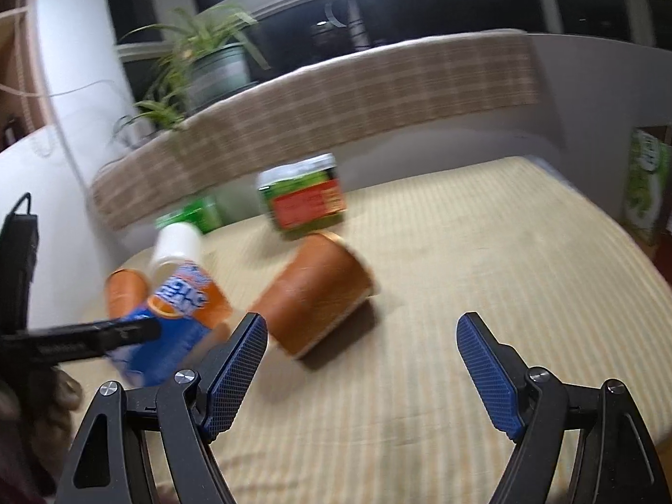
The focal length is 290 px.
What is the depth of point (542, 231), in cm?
24.9
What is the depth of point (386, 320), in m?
0.220
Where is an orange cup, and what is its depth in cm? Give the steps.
Position in the image: (324, 283)
Endpoints: (287, 266), (339, 323)
Size in pixels = sqrt((339 - 287)**2 + (323 - 266)**2) = 77 px
Actual size ~ 5.5 cm
Distance from the camera = focal length * actual size / size in pixels = 290 * 5.5 / 77 = 20.7 cm
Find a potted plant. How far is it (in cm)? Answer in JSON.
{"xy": [205, 68], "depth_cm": 44.0}
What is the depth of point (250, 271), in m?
0.324
